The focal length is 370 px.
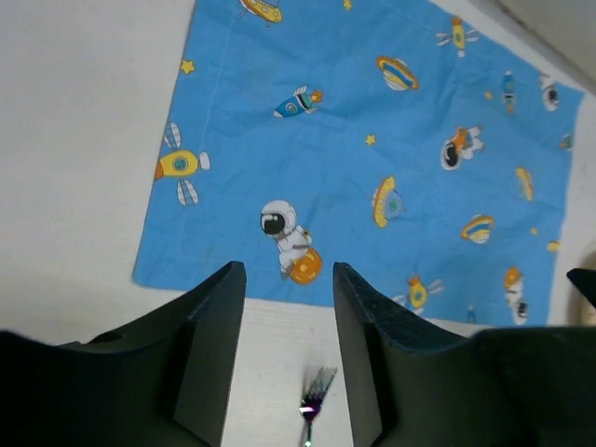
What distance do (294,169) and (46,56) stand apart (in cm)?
20.6

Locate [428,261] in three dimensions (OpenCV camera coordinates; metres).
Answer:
(0.146, 0.037, 0.414)

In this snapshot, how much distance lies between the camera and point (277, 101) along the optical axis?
0.332 meters

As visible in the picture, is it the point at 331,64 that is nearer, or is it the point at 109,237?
the point at 109,237

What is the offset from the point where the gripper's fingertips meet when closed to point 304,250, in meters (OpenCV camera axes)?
(0.010, 0.005, 0.197)

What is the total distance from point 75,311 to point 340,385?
0.251 m

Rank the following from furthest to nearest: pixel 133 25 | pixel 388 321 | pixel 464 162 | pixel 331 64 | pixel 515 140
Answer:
pixel 515 140 → pixel 464 162 → pixel 331 64 → pixel 133 25 → pixel 388 321

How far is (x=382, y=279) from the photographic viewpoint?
38.7 cm

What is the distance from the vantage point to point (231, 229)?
315 mm

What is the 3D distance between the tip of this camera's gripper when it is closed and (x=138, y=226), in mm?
181

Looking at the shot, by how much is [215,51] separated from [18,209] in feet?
0.634

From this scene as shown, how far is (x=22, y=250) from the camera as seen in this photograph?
9.89 inches

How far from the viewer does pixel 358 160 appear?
0.371m

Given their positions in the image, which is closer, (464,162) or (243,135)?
(243,135)

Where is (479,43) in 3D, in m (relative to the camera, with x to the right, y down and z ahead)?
(0.223, -0.231, 0.449)

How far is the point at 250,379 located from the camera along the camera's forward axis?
0.326 m

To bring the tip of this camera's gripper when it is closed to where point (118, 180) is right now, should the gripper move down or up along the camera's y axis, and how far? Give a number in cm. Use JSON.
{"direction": "up", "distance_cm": 5.3}

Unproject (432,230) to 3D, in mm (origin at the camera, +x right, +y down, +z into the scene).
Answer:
(151, 2, 415)

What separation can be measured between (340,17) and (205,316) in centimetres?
35.9

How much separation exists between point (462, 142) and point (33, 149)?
42.6cm

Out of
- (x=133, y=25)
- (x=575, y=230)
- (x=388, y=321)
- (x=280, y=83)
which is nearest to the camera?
(x=388, y=321)

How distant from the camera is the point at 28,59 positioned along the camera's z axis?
0.251 m

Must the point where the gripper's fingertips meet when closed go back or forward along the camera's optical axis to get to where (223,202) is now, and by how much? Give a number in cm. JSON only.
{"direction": "forward", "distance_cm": 16.2}

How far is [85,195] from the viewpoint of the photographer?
267 millimetres

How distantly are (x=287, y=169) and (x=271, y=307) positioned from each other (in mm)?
127

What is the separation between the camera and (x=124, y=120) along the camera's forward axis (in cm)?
27.8

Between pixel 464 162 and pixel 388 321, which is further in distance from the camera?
pixel 464 162
